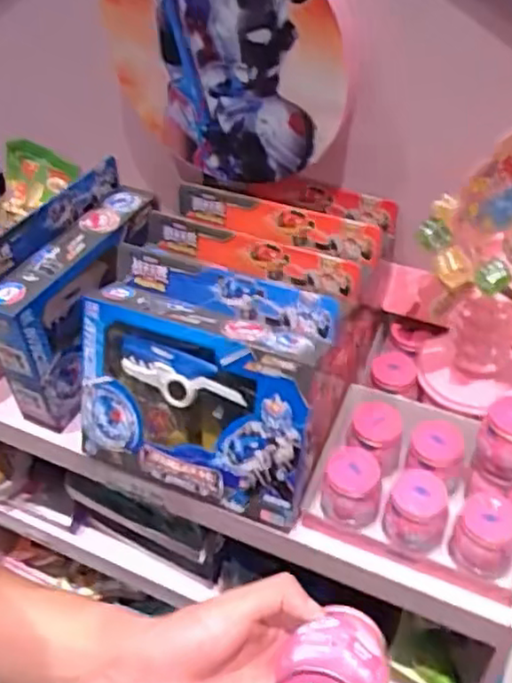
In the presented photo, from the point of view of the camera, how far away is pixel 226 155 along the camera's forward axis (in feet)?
2.67

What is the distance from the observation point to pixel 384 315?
869 mm

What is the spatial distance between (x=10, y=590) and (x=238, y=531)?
35.3 centimetres

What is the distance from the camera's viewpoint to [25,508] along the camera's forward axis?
3.591 ft

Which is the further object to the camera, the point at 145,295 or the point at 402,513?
the point at 145,295

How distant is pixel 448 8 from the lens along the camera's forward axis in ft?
2.09

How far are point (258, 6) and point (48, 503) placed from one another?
812mm

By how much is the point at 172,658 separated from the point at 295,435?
0.30 meters

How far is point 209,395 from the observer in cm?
72.1

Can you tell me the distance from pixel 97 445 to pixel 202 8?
498mm

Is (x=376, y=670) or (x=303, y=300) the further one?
(x=303, y=300)

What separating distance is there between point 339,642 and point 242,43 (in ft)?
1.91

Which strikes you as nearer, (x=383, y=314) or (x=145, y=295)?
(x=145, y=295)

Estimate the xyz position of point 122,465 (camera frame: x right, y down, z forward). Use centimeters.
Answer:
(-15.6, 14.5, 79.9)

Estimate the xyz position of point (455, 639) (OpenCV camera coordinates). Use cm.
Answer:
(26.4, 39.3, 88.6)

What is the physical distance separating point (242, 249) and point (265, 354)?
6.38 inches

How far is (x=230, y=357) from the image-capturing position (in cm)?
67.7

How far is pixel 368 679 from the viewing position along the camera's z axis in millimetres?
376

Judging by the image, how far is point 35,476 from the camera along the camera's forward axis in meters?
1.10

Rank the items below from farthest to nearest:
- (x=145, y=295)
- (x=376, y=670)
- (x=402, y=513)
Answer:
(x=145, y=295) > (x=402, y=513) > (x=376, y=670)

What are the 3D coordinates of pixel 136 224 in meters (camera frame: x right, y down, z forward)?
(-0.153, -0.150, 0.858)

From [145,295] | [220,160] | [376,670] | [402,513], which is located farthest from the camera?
[220,160]

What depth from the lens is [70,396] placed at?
2.821 ft
